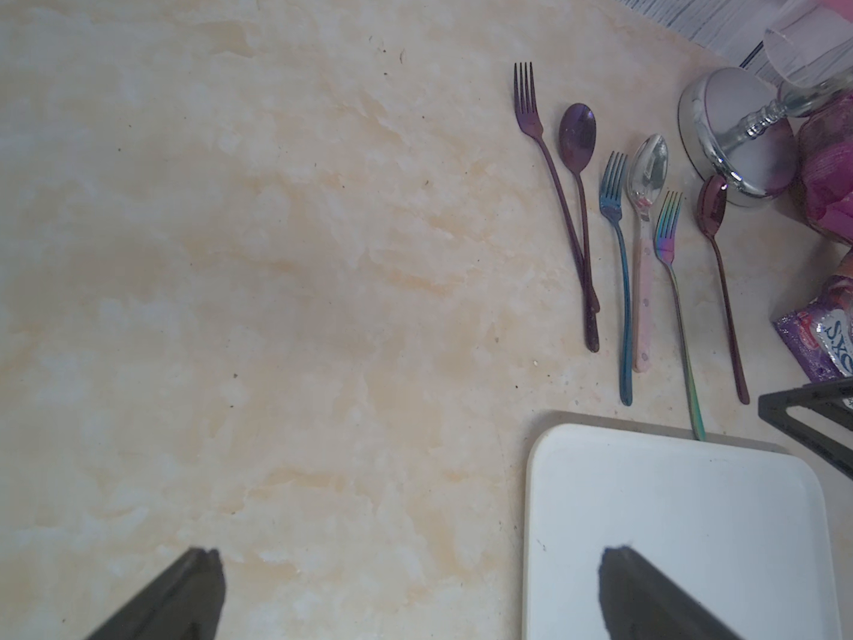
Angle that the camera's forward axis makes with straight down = 26°
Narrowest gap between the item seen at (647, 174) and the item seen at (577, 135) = 0.04 m
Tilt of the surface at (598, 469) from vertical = 89°
